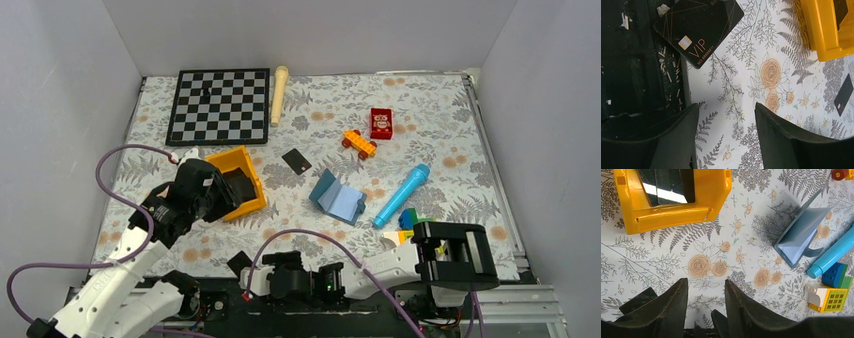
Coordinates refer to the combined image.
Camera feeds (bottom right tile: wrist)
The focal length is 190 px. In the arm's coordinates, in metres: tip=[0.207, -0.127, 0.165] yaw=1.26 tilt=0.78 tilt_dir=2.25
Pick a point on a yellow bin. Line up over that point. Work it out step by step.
Yellow bin: at (672, 214)
Where the gripper would land: (657, 249)
Offset right in the picture ~ 0.010 m
Offset up in the picture ~ 0.050 m
Picture right, in the arm's axes = (cos(yaw), sin(yaw)) = (cos(1.26), sin(1.26)) = (0.306, 0.952)
Picture up, in the arm's axes = (-sin(yaw), cos(yaw)) = (-0.952, 0.306)
Move = offset right * picture right + offset up * picture up = 0.010 * (0.306, 0.952) + 0.050 * (-0.952, 0.306) = (-0.045, 0.025) m
Goal = tip + move = (0.207, -0.127) + (-0.045, 0.025) = (0.162, -0.102) m
Distance to move = sqrt((-0.045)**2 + 0.025**2) = 0.051 m
Already lined up (within 0.02 m)? 0.051 >= 0.02, so no
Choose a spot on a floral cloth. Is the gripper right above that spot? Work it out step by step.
Floral cloth: at (614, 263)
Where the gripper would land: (657, 249)
Offset right in the picture ~ -0.059 m
Offset up in the picture ~ -0.014 m
Picture right, in the arm's axes = (cos(yaw), sin(yaw)) = (cos(1.26), sin(1.26)) = (0.306, 0.952)
Picture up, in the arm's axes = (-sin(yaw), cos(yaw)) = (-0.952, 0.306)
Move = offset right * picture right + offset up * picture up = -0.059 * (0.306, 0.952) + (-0.014) * (-0.952, 0.306) = (-0.005, -0.060) m
Goal = tip + move = (0.207, -0.127) + (-0.005, -0.060) = (0.202, -0.187) m
Distance to move = sqrt((-0.005)**2 + (-0.060)**2) = 0.060 m
Lined up (within 0.02 m)? 0.060 >= 0.02, so no
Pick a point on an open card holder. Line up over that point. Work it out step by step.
Open card holder: at (799, 234)
Where the gripper would land: (657, 249)
Offset right in the picture ~ 0.234 m
Offset up in the picture ~ 0.017 m
Picture right, in the arm's axes = (cos(yaw), sin(yaw)) = (cos(1.26), sin(1.26)) = (0.306, 0.952)
Picture up, in the arm's axes = (-sin(yaw), cos(yaw)) = (-0.952, 0.306)
Move = offset right * picture right + offset up * picture up = 0.234 * (0.306, 0.952) + 0.017 * (-0.952, 0.306) = (0.055, 0.228) m
Goal = tip + move = (0.207, -0.127) + (0.055, 0.228) = (0.262, 0.101) m
Distance to move = sqrt(0.055**2 + 0.228**2) = 0.235 m
Already lined up (within 0.02 m)? 0.235 >= 0.02, so no
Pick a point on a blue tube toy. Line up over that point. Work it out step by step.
Blue tube toy: at (843, 246)
Where the gripper would land: (657, 249)
Offset right in the picture ~ 0.426 m
Offset up in the picture ~ -0.022 m
Picture right, in the arm's axes = (cos(yaw), sin(yaw)) = (cos(1.26), sin(1.26)) = (0.306, 0.952)
Picture up, in the arm's axes = (-sin(yaw), cos(yaw)) = (-0.952, 0.306)
Move = offset right * picture right + offset up * picture up = 0.426 * (0.306, 0.952) + (-0.022) * (-0.952, 0.306) = (0.151, 0.399) m
Goal = tip + move = (0.207, -0.127) + (0.151, 0.399) = (0.358, 0.272) m
Distance to move = sqrt(0.151**2 + 0.399**2) = 0.427 m
Already lined up (within 0.02 m)? 0.427 >= 0.02, so no
